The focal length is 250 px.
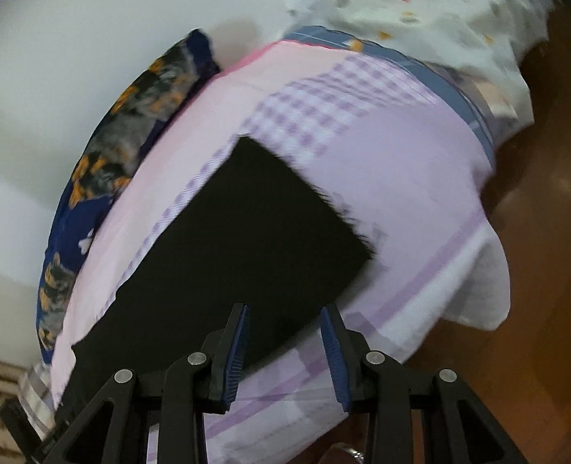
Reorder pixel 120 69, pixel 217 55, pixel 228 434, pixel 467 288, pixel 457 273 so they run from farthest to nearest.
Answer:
pixel 217 55 → pixel 120 69 → pixel 467 288 → pixel 228 434 → pixel 457 273

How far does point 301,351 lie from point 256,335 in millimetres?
35

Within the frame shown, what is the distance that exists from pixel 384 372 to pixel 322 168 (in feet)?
0.512

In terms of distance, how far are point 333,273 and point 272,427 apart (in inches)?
4.39

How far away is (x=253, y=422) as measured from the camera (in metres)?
0.135

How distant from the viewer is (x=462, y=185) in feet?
0.430

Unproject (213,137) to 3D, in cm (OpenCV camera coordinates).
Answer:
(-9.6, -13.0, 31.6)

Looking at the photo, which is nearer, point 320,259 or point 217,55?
point 320,259

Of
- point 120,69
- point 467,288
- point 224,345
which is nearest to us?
point 224,345

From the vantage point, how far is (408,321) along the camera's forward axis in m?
0.119

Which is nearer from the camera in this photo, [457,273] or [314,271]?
[457,273]

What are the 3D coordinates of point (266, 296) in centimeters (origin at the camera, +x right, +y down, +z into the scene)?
(-1.3, 4.4, 17.0)

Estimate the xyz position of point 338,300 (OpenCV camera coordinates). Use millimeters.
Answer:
(32, 41, 144)

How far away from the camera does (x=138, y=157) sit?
449 millimetres

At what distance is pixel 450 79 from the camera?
230mm

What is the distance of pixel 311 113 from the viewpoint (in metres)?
0.225

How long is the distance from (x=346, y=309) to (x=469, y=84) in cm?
32.4

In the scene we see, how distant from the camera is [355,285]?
0.466 ft

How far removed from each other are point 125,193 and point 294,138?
0.416 m

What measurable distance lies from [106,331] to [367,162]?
396 millimetres

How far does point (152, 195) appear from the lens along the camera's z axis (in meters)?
0.357

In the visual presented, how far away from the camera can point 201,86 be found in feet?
1.489

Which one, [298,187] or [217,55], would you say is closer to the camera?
[298,187]
